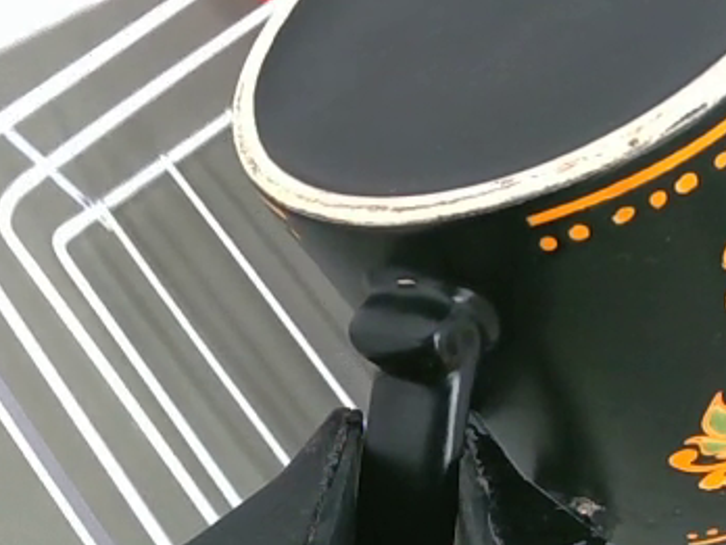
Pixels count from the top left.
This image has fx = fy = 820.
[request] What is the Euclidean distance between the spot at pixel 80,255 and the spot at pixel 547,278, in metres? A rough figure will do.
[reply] 0.25 m.
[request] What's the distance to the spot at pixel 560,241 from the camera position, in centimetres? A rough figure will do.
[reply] 10 cm.
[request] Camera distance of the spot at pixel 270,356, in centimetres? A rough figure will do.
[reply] 31 cm.
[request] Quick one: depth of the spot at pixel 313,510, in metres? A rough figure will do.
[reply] 0.09 m.
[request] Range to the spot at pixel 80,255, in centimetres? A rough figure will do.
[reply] 32 cm.
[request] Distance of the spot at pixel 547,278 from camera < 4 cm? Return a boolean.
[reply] False
